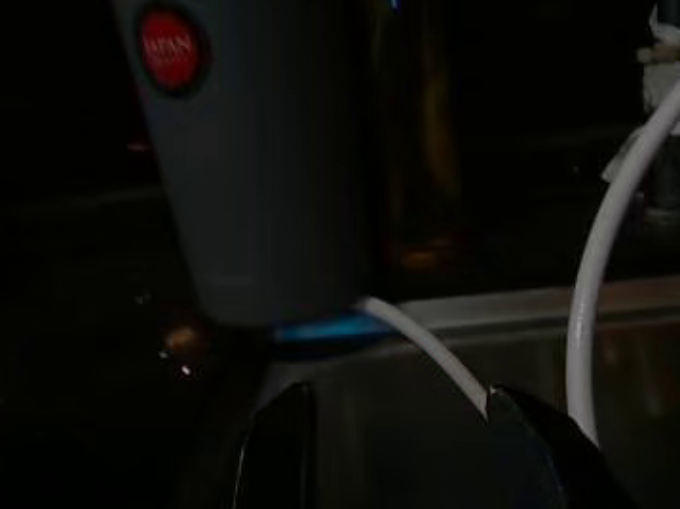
* **the point at <238, 190> distance from the point at <335, 352> (cm):** 11.8
* **dist the point at <232, 150> to the point at <50, 289> (cm):** 23.4
* **real distance the point at <390, 92> to the point at <301, 399> (cm):** 38.5
* **excess range of the point at <50, 289> relative to the point at <390, 92> (cm):** 10.7
